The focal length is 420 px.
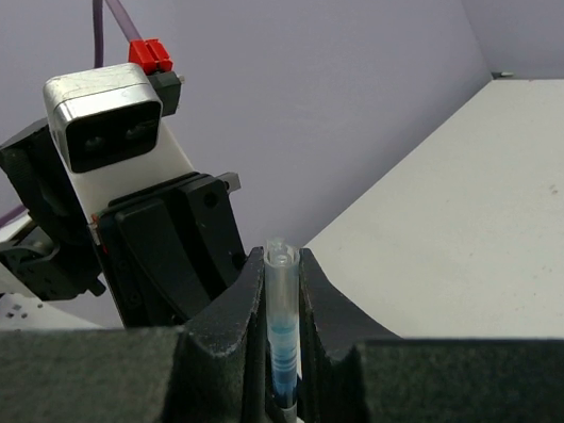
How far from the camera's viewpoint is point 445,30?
805 millimetres

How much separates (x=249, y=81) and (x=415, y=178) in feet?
1.073

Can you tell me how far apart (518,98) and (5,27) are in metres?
0.802

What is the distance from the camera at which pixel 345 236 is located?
28.02 inches

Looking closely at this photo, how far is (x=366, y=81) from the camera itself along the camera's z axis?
77.0 cm

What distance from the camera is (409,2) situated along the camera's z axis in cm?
76.1

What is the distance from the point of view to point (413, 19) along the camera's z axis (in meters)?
0.772

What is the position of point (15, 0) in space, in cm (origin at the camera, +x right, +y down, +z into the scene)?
(-35.6, -28.1, 55.0)

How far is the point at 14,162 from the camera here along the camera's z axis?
0.228 meters

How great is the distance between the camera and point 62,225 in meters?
0.257

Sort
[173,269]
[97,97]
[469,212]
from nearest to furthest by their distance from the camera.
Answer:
[97,97], [173,269], [469,212]

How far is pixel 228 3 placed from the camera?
25.52 inches

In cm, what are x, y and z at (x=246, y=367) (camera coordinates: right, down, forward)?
(-0.6, 2.7, 7.4)

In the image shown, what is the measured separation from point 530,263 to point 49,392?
0.524m

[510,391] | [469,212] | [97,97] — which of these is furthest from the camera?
[469,212]

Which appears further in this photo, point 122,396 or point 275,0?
point 275,0

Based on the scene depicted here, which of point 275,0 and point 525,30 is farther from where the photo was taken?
point 525,30

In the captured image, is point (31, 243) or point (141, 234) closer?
point (141, 234)

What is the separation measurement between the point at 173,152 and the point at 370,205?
56.6 cm

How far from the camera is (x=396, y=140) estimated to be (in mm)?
826

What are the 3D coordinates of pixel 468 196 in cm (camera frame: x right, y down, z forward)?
(27.3, -2.2, 60.5)

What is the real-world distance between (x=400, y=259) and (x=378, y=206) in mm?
150

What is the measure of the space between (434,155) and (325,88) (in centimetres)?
22.7
